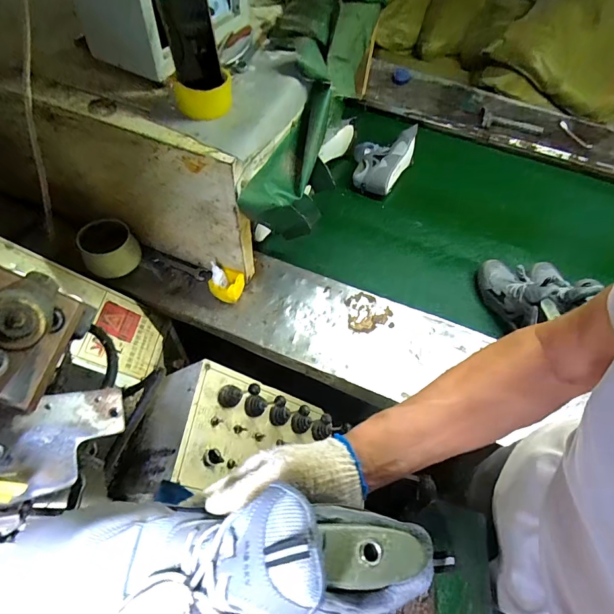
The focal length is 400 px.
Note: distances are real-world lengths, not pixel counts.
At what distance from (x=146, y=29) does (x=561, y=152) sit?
1.21 metres

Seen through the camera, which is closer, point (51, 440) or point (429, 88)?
point (51, 440)

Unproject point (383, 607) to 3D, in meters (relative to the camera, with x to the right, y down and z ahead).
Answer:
(0.056, 0.221, 0.292)

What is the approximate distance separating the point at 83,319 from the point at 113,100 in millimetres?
510

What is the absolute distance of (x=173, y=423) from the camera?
68.5cm

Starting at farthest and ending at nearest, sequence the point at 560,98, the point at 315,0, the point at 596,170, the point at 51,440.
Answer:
1. the point at 560,98
2. the point at 596,170
3. the point at 315,0
4. the point at 51,440

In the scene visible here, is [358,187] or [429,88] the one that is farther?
[429,88]

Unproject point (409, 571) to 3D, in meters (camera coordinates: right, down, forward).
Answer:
(0.072, 0.187, 0.280)

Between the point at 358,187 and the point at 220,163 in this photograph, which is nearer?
the point at 220,163

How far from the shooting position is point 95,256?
2.849 feet

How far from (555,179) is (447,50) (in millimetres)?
1250

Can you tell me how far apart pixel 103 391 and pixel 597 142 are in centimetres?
157.7

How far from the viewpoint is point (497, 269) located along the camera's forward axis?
100.7 cm

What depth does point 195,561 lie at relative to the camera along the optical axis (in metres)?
0.28

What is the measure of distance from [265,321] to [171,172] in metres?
0.36

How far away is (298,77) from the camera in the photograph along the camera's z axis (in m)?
0.80

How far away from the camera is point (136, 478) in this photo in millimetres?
687

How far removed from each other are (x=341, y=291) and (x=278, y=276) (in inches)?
6.05

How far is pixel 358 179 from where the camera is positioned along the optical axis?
1.17 meters

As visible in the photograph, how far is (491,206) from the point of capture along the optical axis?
112.0 cm

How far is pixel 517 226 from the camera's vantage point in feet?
3.54

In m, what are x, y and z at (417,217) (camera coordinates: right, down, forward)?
(0.319, -0.258, 1.145)

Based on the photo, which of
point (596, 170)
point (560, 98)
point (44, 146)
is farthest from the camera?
point (560, 98)
